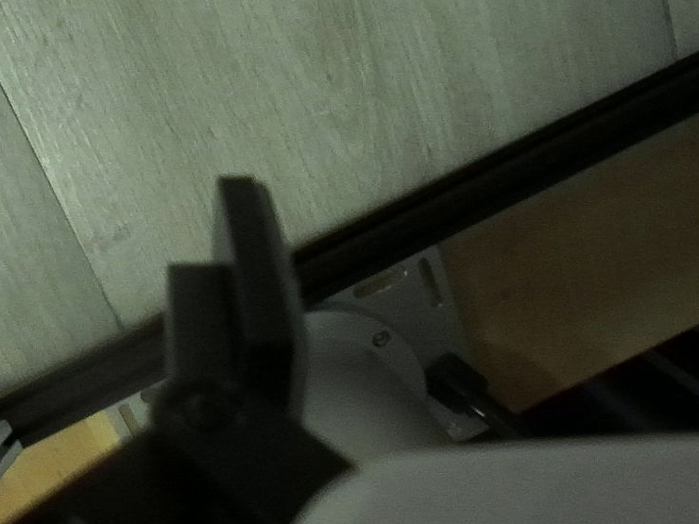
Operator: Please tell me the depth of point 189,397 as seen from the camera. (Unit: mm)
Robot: It's 110 mm away.
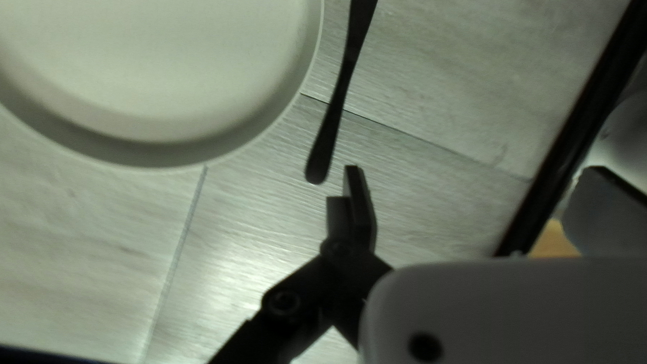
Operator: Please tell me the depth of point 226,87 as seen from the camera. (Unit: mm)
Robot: It's 298 mm away.
